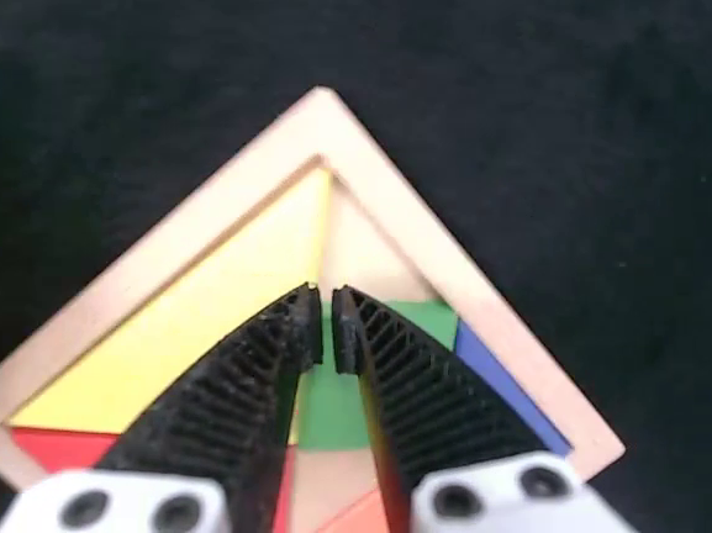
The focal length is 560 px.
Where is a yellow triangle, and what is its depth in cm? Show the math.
Location: (272, 256)
Edge pixels: (63, 428), (325, 216)
Size in pixels = sqrt((325 - 63)^2 + (428 - 216)^2) = 337 px
Physical size: about 8.7 cm
Distance = focal length * physical size / size in pixels = 560 * 8.7 / 337 = 14.5 cm
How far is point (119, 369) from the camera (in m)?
0.143
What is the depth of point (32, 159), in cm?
13.3
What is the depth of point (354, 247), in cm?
14.3
